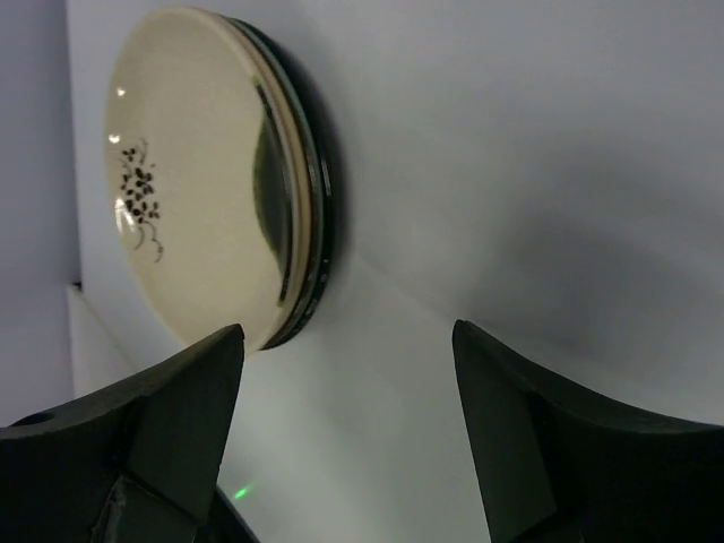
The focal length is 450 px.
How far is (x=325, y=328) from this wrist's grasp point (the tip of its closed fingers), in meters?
0.049

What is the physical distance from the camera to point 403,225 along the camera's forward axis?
156 mm

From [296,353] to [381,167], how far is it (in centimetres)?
10.2

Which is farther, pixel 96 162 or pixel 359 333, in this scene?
pixel 96 162

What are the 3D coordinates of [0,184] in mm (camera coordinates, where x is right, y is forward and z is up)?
(-309, 376, 76)

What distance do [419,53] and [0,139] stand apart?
0.385 meters

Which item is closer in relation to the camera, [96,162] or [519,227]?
[519,227]

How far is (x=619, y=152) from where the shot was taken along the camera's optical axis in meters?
0.107

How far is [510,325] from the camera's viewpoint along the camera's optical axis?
13.6 cm

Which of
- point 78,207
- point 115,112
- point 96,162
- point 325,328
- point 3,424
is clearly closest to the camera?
point 325,328

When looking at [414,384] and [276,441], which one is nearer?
[414,384]

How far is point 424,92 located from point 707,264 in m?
0.090

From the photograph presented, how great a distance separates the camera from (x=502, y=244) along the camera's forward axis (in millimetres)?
133

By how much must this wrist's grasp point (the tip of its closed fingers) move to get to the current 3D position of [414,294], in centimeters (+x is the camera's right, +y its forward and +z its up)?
(2.3, 1.0, 1.2)

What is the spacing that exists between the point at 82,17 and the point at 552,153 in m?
0.344

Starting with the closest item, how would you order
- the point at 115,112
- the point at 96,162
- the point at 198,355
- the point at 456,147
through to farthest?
the point at 198,355, the point at 456,147, the point at 115,112, the point at 96,162

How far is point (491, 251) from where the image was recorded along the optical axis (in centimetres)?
13.6

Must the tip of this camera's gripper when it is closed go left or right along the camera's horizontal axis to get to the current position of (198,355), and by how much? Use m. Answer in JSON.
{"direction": "left", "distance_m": 0.036}

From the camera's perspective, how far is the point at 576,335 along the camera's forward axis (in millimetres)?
123

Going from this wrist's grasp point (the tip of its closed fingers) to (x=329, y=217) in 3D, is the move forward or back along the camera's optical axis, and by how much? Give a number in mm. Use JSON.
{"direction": "forward", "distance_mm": 22}

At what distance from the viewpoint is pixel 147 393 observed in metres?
0.087

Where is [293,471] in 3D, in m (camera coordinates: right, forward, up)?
(-0.038, 0.239, -0.105)

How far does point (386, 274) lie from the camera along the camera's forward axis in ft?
0.545

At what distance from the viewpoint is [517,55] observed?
0.119m

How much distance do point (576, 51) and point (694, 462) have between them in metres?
0.100

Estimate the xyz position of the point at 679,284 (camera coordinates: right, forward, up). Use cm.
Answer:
(7.4, 10.4, -0.2)

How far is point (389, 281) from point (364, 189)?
0.115 ft
